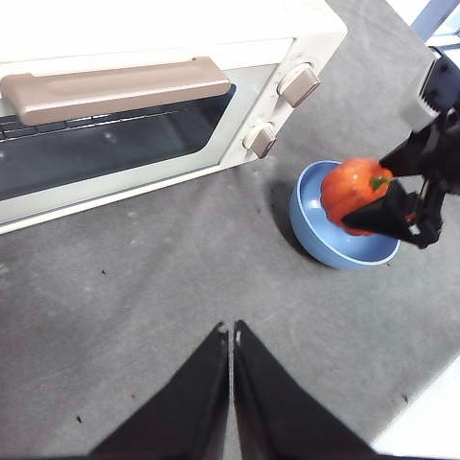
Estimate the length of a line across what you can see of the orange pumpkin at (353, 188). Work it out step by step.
Actual size ≈ 7.0 cm
Edges: (340, 226), (365, 158)
Size in pixels = √((365 - 340)² + (226 - 158)²) = 72 px
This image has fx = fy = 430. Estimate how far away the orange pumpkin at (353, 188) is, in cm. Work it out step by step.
Distance from the camera = focal length × actual size / size in pixels = 430 × 7.0 / 72 = 41.8 cm
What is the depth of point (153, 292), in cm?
39.9
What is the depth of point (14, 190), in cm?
31.8
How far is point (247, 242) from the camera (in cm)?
47.2
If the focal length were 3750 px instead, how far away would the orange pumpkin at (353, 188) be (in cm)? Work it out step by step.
Distance from the camera = focal length × actual size / size in pixels = 3750 × 7.0 / 72 = 364.6 cm
